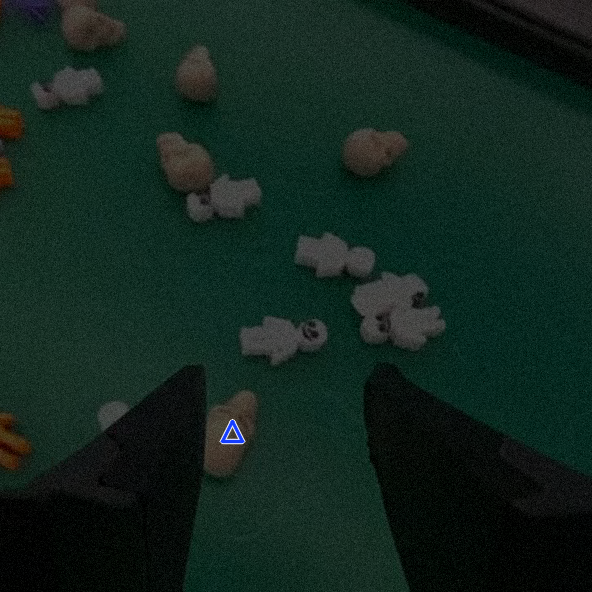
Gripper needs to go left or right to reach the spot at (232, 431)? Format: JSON {"answer": "left"}
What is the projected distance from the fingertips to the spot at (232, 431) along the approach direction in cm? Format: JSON {"answer_cm": 7.0}
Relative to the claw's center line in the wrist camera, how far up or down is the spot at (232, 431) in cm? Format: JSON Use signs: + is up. {"up_cm": -5.9}
